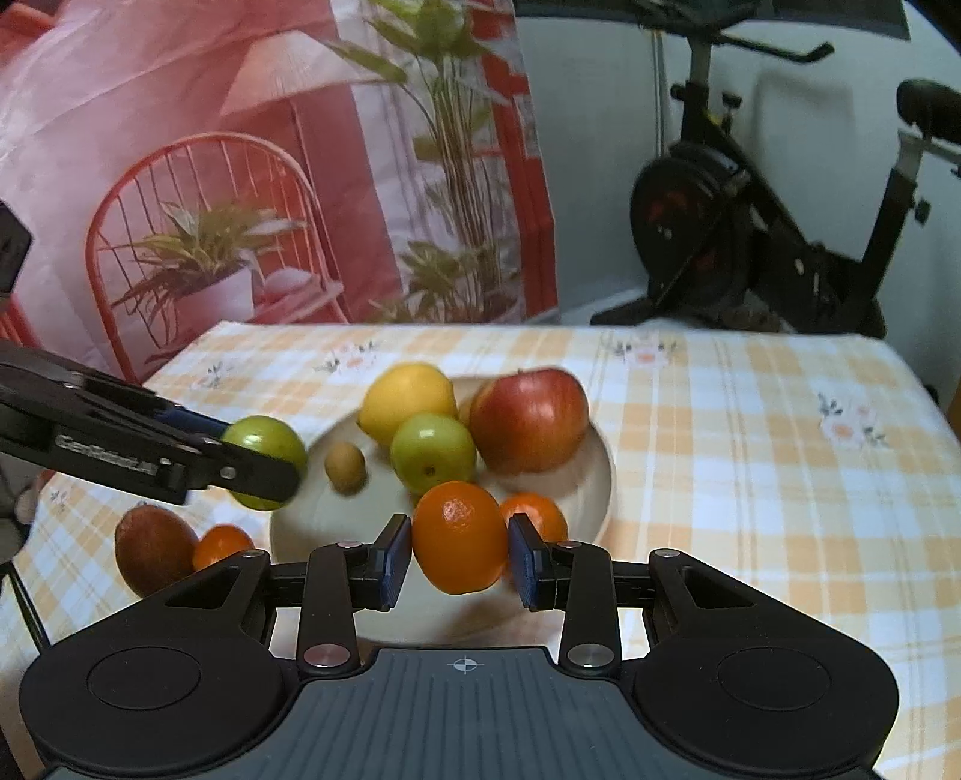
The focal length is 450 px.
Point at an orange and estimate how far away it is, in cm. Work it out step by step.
Location: (460, 534)
Opposite edges: (455, 481), (463, 594)
Span in pixels = √((463 - 455)² + (594 - 481)²) = 113 px
Physical span ≈ 3.8 cm
Depth = focal length · physical span / span in pixels = 450 · 3.8 / 113 = 15.1 cm
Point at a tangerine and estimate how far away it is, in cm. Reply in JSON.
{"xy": [220, 543], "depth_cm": 22.8}
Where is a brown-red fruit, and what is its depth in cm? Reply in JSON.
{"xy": [154, 555], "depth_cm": 20.7}
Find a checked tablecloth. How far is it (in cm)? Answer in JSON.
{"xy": [751, 455], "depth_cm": 23.5}
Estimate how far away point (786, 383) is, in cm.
27.7
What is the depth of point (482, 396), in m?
0.24
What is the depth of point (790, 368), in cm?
29.1
